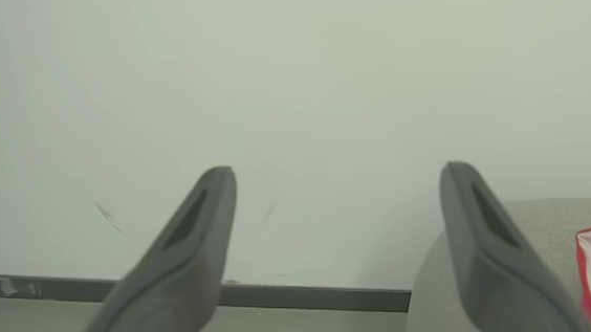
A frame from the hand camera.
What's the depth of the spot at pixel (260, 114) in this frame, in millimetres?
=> 758 mm.
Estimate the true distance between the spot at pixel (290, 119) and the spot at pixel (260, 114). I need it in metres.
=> 0.044 m.
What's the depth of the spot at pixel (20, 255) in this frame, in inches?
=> 35.8 in.
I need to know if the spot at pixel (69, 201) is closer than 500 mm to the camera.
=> Nope.
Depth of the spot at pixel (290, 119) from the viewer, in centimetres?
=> 75.6 cm.
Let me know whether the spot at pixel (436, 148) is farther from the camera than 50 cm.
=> Yep.
